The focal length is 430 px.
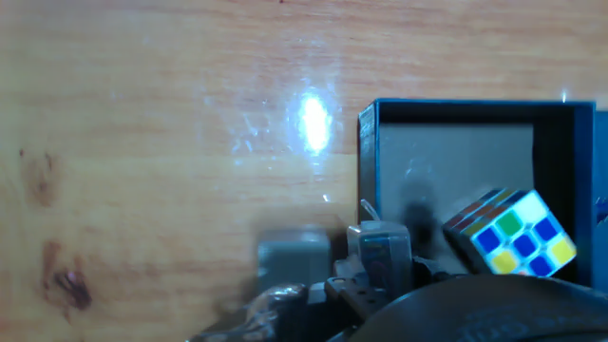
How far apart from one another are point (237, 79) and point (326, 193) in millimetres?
115

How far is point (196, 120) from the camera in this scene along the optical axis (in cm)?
34.2

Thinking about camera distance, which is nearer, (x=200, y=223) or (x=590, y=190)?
(x=590, y=190)

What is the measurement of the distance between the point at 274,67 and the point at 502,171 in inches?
7.98

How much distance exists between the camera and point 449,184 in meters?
0.349

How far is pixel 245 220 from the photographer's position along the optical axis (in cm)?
34.3

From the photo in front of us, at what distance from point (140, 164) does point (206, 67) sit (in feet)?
0.304

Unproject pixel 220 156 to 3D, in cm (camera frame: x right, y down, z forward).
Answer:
(-7.1, -1.4, 34.3)

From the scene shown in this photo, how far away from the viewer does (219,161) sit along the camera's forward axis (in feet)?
1.124

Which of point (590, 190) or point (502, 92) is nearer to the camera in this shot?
point (590, 190)

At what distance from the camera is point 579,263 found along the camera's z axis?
296 millimetres

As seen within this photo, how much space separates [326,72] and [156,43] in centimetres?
13.6

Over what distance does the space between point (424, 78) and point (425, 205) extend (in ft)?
0.339

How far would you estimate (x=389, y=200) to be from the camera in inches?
13.66

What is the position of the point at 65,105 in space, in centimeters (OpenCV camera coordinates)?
(-19.1, -5.3, 33.7)

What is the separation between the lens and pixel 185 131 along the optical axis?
1.120 ft

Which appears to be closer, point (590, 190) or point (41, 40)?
point (590, 190)

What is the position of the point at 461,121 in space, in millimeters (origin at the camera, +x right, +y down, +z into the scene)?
(121, -42, 345)

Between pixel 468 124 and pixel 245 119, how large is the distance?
180 mm

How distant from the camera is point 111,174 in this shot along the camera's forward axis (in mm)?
338

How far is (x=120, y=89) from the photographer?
0.339 meters
